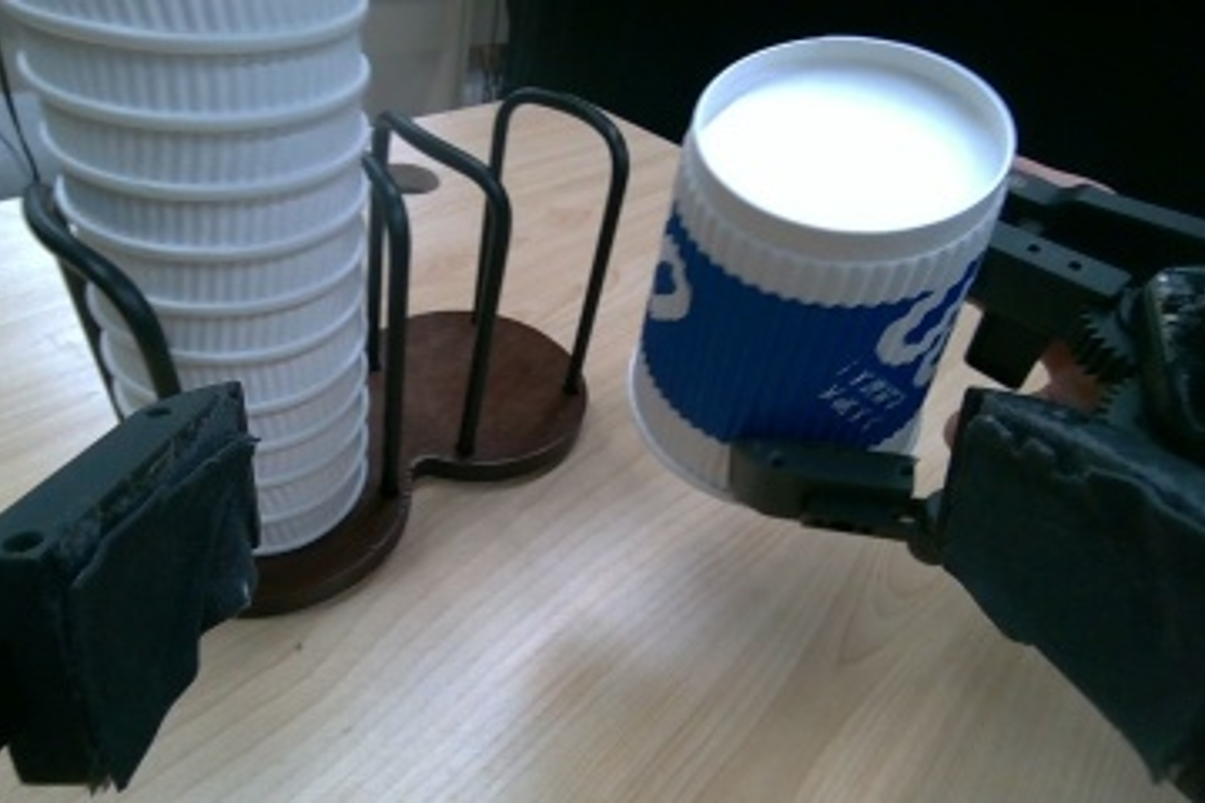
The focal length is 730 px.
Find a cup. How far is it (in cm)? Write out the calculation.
Location: (848, 142)
Edge pixels: (665, 233), (960, 307)
Size in pixels = √((960 − 665)² + (307 − 233)²) = 304 px
Real size ≈ 6.0 cm
Distance = focal length × real size ÷ size in pixels = 730 × 6.0 ÷ 304 = 14.4 cm
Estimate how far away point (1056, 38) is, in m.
0.794
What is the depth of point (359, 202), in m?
0.196
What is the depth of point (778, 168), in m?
0.136
